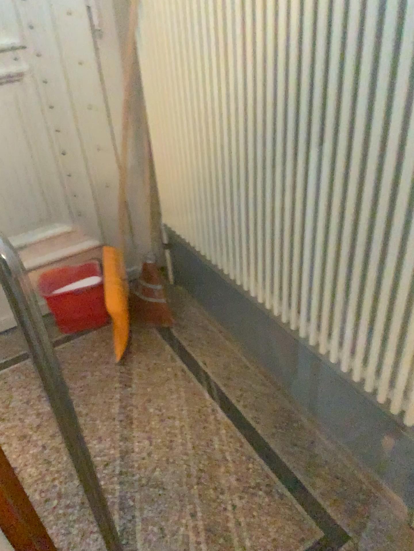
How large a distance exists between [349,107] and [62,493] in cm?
149

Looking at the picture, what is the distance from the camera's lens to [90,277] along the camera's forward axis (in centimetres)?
230

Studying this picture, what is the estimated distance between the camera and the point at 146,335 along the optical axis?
2254mm

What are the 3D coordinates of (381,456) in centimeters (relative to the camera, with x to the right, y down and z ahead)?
(40, 43, 105)

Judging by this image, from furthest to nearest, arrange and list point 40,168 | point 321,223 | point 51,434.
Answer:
point 40,168 > point 51,434 > point 321,223

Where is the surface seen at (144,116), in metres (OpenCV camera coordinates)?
(-0.26, -0.66, 1.98)

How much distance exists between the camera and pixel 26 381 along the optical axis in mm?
2066

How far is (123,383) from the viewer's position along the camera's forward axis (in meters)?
1.99

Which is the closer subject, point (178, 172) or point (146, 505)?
point (146, 505)

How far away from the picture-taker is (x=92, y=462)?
168cm

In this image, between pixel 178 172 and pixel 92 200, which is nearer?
pixel 178 172

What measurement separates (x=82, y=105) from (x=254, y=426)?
156 centimetres

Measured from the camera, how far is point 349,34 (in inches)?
37.3

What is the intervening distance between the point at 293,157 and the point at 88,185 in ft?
5.29

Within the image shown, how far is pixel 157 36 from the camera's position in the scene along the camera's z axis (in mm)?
1679

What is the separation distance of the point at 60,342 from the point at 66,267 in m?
0.38

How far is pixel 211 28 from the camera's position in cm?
131

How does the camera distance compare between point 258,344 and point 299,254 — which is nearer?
point 299,254

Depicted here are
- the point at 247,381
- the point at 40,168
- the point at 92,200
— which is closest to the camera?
the point at 247,381

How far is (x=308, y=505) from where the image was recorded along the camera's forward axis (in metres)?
1.47

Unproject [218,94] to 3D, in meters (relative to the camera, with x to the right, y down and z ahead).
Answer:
(0.03, -0.50, 1.32)

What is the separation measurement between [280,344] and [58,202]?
127 cm

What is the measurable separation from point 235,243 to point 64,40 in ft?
3.74
